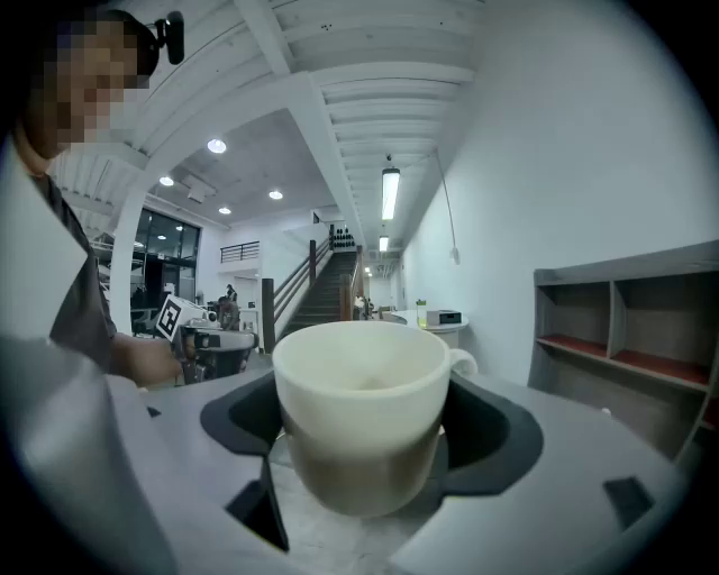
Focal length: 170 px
- viewer distance to the surface at <378, 208>: 299 cm
- est. distance the surface at <383, 221> to the surface at <378, 208>: 60 cm
- the surface at <280, 291> depth value: 302 cm
- the surface at <342, 194> distance from the surface at <326, 299>: 231 cm
- 3D distance between the surface at <445, 192> and the surface at <347, 244>: 522 cm
- farther from lens, the surface at <326, 299> or the surface at <445, 192>: The surface at <326, 299>
- camera range to the surface at <347, 244>: 648 cm
- the surface at <342, 194>-the surface at <383, 221> closer to camera: The surface at <342, 194>
